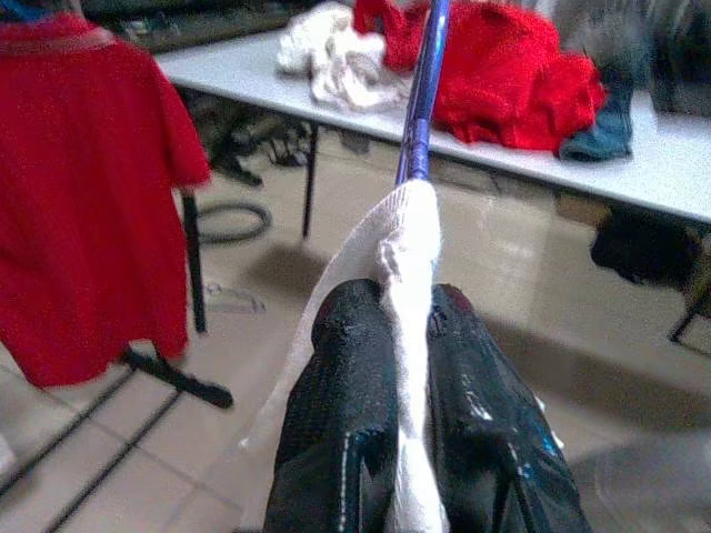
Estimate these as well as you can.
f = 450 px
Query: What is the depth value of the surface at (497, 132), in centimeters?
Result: Close to 71.3 centimeters.
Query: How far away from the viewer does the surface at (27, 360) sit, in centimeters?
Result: Depth: 81.6 centimeters.
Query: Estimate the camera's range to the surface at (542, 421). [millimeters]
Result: 60 millimeters.
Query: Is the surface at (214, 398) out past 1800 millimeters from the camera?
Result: no
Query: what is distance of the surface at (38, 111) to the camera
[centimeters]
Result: I'd say 62.3 centimeters.
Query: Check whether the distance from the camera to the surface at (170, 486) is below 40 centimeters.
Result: no
